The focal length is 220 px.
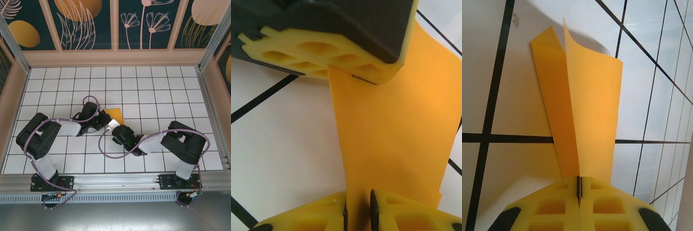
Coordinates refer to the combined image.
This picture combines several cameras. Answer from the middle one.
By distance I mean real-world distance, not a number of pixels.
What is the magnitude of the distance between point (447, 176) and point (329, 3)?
130mm

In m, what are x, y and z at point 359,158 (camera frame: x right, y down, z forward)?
(0.007, 0.021, 0.108)

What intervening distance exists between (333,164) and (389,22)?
7.7 centimetres

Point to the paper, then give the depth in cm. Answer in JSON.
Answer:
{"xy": [401, 114], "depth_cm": 13.0}

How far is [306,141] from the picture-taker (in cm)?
11.3

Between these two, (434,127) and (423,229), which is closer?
(423,229)

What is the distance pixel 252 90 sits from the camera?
0.375 feet

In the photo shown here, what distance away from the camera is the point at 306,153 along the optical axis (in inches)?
4.35

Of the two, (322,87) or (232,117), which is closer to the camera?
(232,117)

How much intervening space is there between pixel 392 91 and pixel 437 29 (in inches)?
4.14

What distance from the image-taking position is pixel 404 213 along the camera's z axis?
0.224 ft

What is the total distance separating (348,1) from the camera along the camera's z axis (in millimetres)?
42

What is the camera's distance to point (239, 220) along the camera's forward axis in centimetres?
9.0

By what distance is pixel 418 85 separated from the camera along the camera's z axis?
142 millimetres

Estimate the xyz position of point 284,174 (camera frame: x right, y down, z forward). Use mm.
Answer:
(-29, 28, 103)

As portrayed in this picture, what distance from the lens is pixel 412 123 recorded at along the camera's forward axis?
0.436ft

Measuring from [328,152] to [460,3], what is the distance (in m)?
0.22

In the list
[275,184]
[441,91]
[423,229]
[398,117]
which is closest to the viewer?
[423,229]
